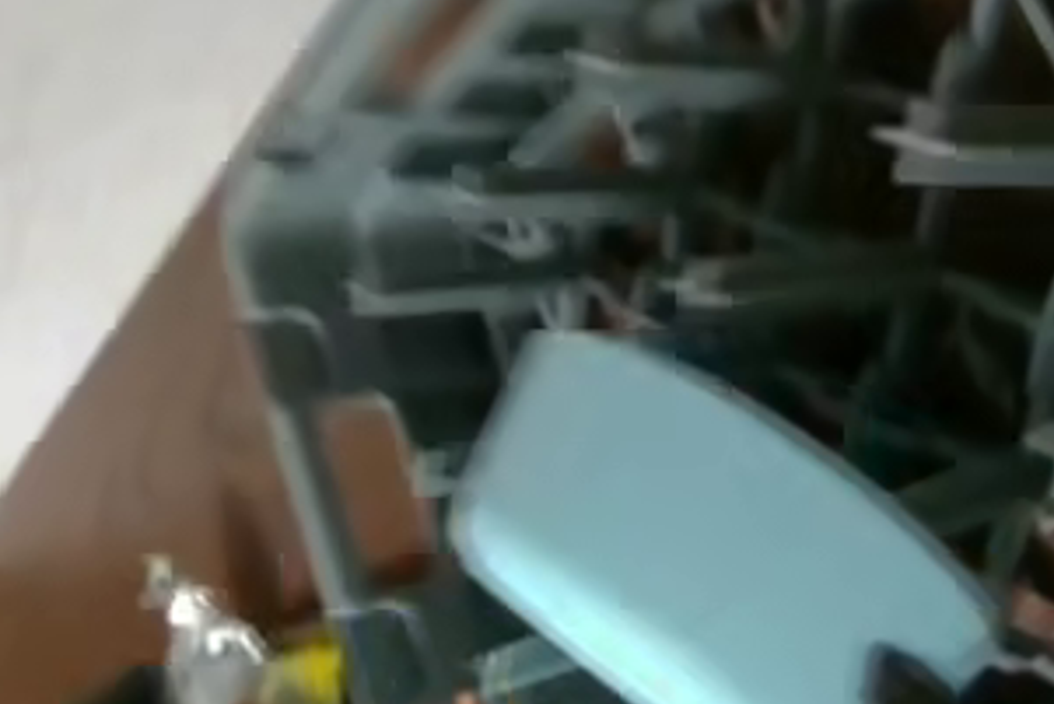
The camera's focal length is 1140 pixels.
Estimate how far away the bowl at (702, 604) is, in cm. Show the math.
True size ≈ 8.9 cm
Edges: (502, 410), (863, 675)
Size in pixels = sqrt((863 - 502)^2 + (675 - 410)^2) = 448 px
Distance = focal length * true size / size in pixels = 1140 * 8.9 / 448 = 22.6 cm
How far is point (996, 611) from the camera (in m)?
0.210
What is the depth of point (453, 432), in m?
0.372
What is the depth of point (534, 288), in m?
0.384
